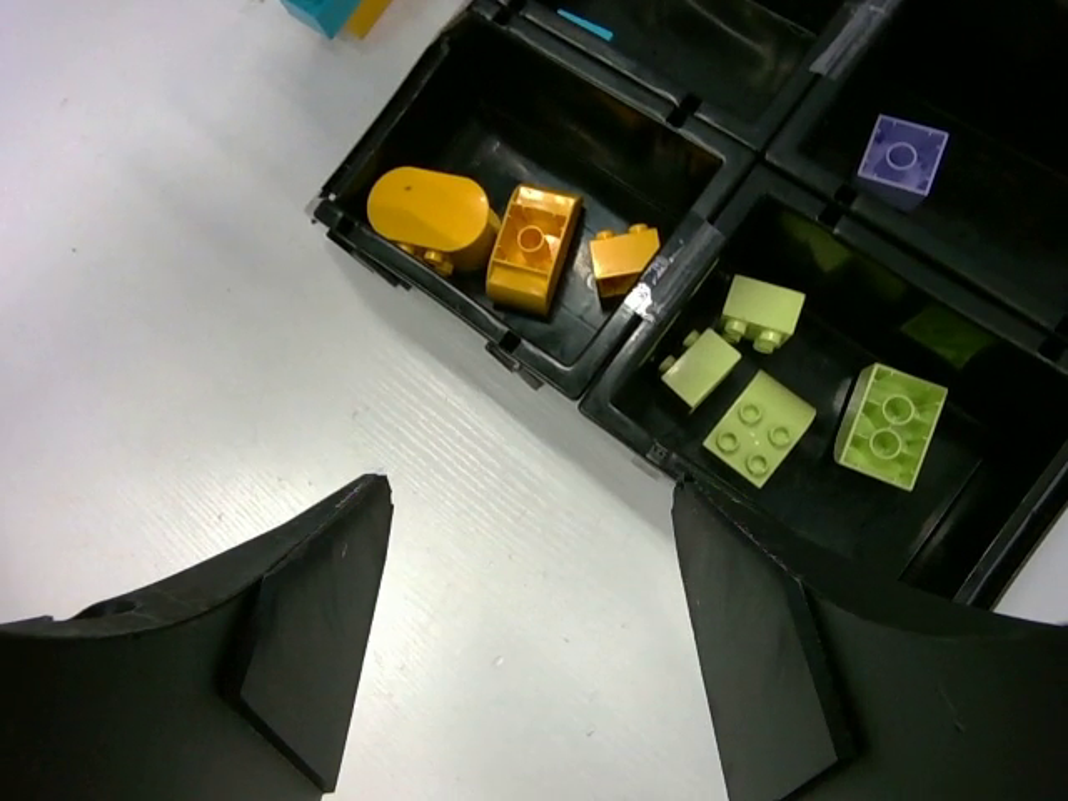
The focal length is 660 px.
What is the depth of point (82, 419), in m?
0.37
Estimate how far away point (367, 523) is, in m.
0.13
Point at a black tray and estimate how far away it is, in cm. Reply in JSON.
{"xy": [985, 499], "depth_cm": 27.7}
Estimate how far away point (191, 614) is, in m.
0.07
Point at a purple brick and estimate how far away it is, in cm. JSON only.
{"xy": [903, 157], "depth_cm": 29.6}
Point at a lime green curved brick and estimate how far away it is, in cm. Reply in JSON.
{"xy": [885, 438], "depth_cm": 28.2}
